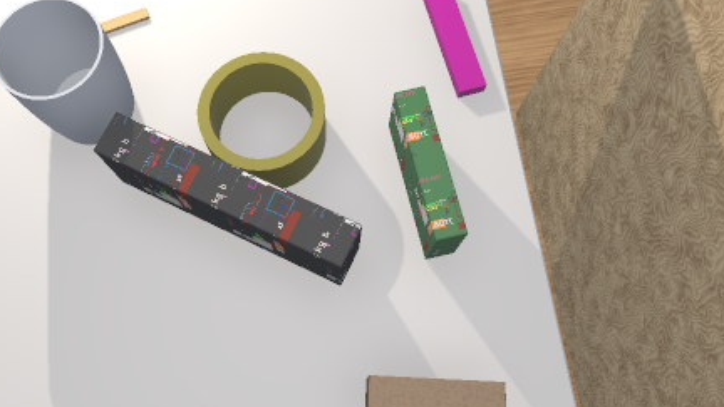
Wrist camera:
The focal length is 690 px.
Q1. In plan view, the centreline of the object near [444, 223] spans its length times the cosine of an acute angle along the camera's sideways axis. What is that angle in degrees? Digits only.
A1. 76

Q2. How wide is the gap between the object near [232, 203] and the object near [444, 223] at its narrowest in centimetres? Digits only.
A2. 4.6

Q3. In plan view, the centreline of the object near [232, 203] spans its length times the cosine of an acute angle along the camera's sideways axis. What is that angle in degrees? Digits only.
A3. 25

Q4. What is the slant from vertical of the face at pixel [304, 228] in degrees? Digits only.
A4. 90

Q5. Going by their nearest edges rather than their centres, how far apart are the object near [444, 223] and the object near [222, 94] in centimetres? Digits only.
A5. 5.0

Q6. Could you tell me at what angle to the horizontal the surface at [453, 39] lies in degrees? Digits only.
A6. 1

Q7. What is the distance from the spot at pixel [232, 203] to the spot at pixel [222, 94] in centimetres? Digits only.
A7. 10.7

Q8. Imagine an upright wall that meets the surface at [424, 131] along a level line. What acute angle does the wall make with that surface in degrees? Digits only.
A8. 90

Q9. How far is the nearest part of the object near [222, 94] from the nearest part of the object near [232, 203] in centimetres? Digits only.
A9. 0.6

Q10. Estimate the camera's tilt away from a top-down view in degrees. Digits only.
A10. 17

